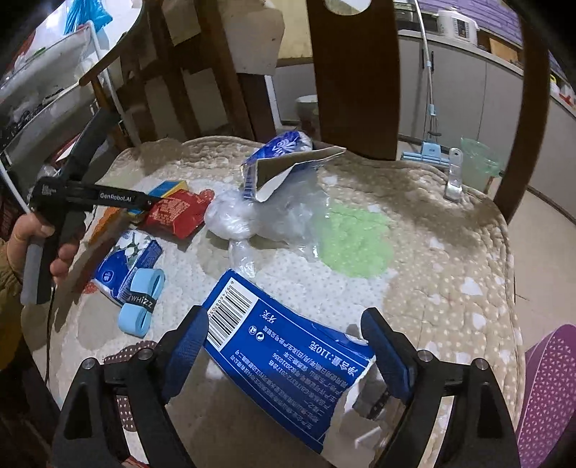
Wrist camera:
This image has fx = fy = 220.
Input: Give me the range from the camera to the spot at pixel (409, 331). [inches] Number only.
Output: 4.6
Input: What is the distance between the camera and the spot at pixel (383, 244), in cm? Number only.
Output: 16.8
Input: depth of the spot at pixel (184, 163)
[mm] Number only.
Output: 348
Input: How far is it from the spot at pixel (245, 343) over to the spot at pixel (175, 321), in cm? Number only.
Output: 7.4
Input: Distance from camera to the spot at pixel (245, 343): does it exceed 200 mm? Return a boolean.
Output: false
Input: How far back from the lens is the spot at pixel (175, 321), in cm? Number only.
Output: 15.1
